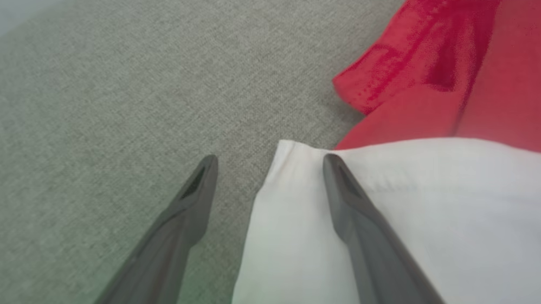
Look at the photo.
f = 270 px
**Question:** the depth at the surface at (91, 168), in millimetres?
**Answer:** Maybe 138 millimetres.

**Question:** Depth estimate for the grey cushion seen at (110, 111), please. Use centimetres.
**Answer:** 15.5 centimetres from the camera.

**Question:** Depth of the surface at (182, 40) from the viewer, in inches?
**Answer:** That's 7.0 inches.

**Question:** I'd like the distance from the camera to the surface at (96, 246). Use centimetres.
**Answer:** Maybe 12.1 centimetres.

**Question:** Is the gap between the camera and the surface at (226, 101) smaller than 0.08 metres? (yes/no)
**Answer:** No

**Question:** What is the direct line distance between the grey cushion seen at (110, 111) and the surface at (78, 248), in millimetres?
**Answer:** roughly 78 millimetres

